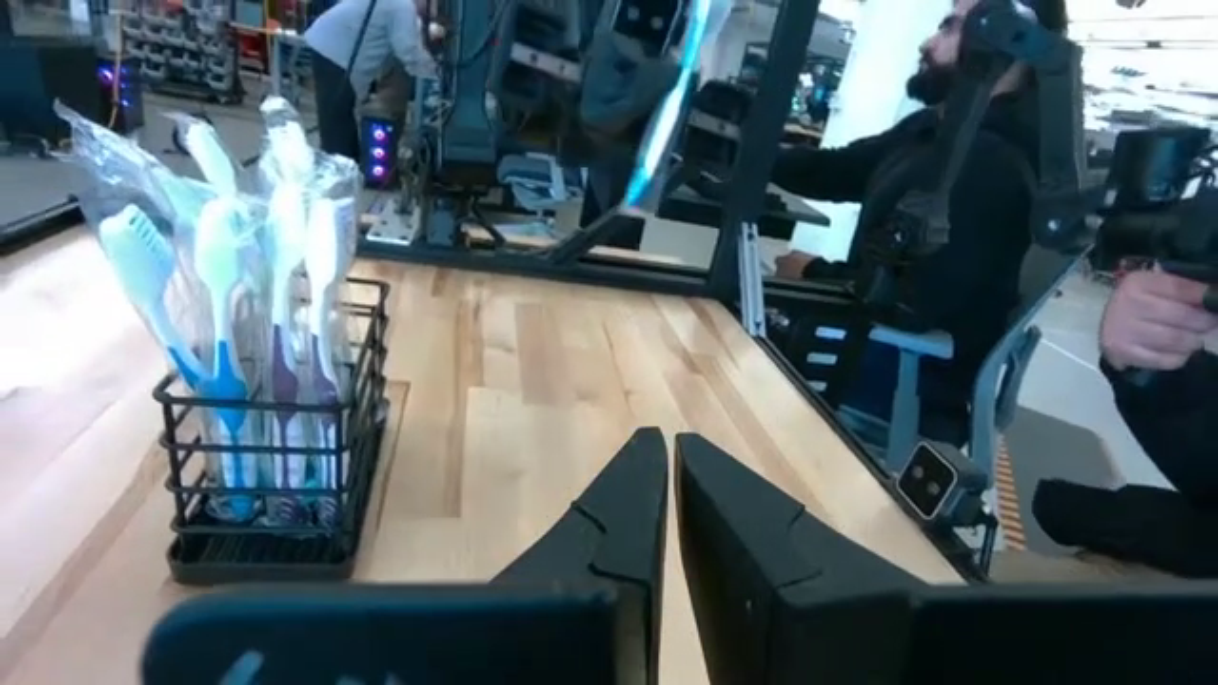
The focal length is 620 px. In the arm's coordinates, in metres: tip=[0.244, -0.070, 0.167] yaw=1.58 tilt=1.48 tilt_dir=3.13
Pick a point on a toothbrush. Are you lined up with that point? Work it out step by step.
Toothbrush: pixel (217, 246)
Where the gripper would land if lowered straight down: below the image
Error right in the image ≈ -0.140 m
Error up in the image ≈ 0.104 m
Image right, in the arm's axes = (cos(yaw), sin(yaw)) = (cos(1.58), sin(1.58)) = (-0.009, 1.000)
Image up, in the arm's axes = (-sin(yaw), cos(yaw)) = (-1.000, -0.009)
Move = error right × image right + error up × image up = -0.140 × (-0.009, 1.000) + 0.104 × (-1.000, -0.009) = (-0.103, -0.141) m
Goal = tip + move = (0.244, -0.070) + (-0.103, -0.141) = (0.141, -0.211) m
Length of the move = √((-0.103)² + (-0.141)²) = 0.175 m
Lined up (within 0.02 m)? 0.175 ≥ 0.02, so no
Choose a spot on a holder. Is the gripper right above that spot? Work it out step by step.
Holder: pixel (221, 552)
Where the gripper would land if lowered straight down: below the image
Error right in the image ≈ -0.161 m
Error up in the image ≈ 0.124 m
Image right, in the arm's axes = (cos(yaw), sin(yaw)) = (cos(1.58), sin(1.58)) = (-0.009, 1.000)
Image up, in the arm's axes = (-sin(yaw), cos(yaw)) = (-1.000, -0.009)
Move = error right × image right + error up × image up = -0.161 × (-0.009, 1.000) + 0.124 × (-1.000, -0.009) = (-0.123, -0.162) m
Goal = tip + move = (0.244, -0.070) + (-0.123, -0.162) = (0.121, -0.232) m
Length of the move = √((-0.123)² + (-0.162)²) = 0.203 m
Lined up (within 0.02 m)? 0.203 ≥ 0.02, so no
